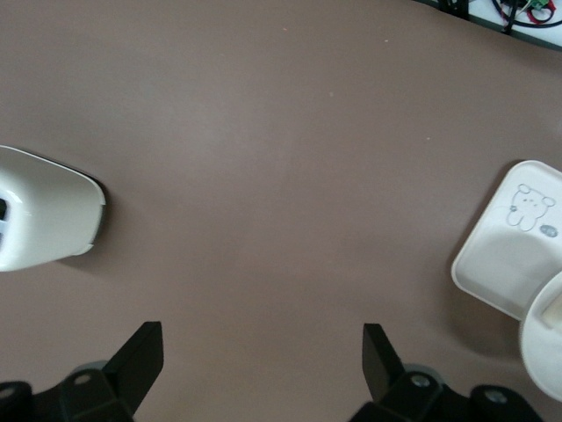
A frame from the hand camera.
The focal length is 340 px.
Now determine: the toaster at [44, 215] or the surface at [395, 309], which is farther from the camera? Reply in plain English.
Between the toaster at [44, 215] and the surface at [395, 309], the greater distance from the camera belongs to the surface at [395, 309].
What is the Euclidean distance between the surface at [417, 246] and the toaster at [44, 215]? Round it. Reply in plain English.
As the crow flies, the surface at [417, 246] to the toaster at [44, 215] is 53 cm.
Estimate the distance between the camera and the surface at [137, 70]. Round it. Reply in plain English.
Measured from the camera, the surface at [137, 70] is 54 cm away.
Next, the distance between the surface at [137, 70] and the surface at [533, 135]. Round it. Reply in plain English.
The vector from the surface at [137, 70] to the surface at [533, 135] has a length of 62 cm.
